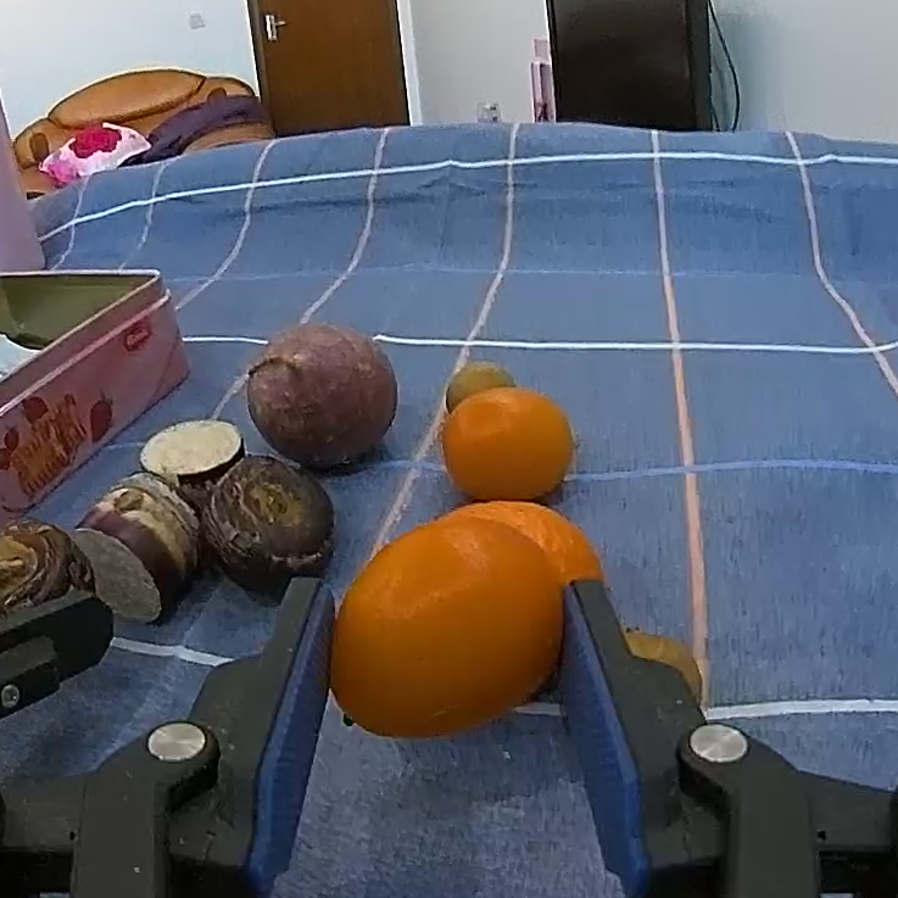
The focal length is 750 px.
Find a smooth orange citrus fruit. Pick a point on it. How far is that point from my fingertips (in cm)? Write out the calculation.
Where the fingertips would meet: at (444, 611), depth ≈ 12.9 cm
Smooth orange citrus fruit: at (453, 619), depth ≈ 10.6 cm
Forward = object depth - fingertip depth = 10.6 - 12.9 = -2.3 cm
Right of the fingertips ≈ 0.1 cm
Down from the fingertips ≈ -0.5 cm
Straight-line distance = √(forward² + right² + down²) = √((-2.3)² + 0.1² + (-0.5)²) = 2.4 cm
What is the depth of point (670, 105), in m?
1.58
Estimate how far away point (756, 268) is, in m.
0.37
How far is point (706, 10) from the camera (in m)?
1.38
